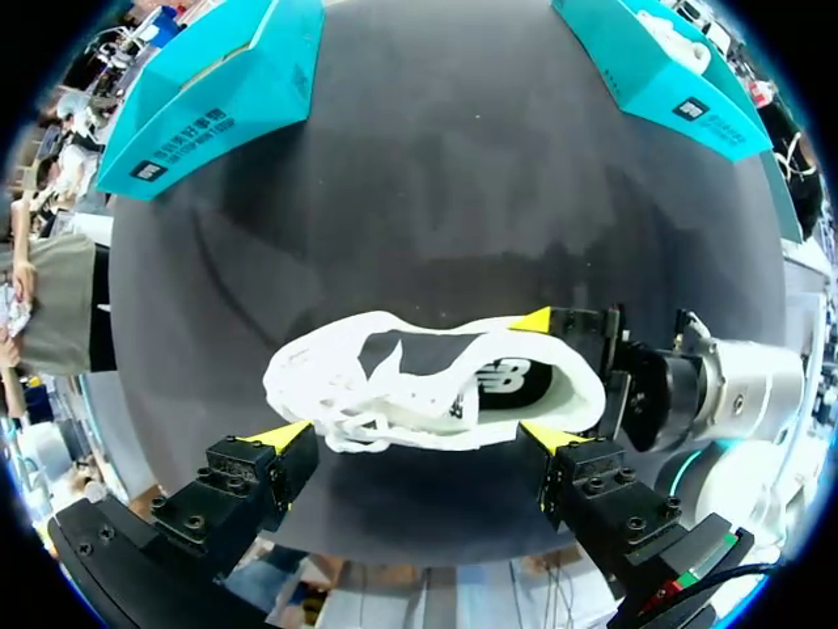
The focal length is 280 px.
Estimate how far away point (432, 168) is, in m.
0.251
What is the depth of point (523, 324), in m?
0.216
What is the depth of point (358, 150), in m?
0.255
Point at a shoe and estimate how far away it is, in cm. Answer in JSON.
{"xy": [380, 380], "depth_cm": 19.0}
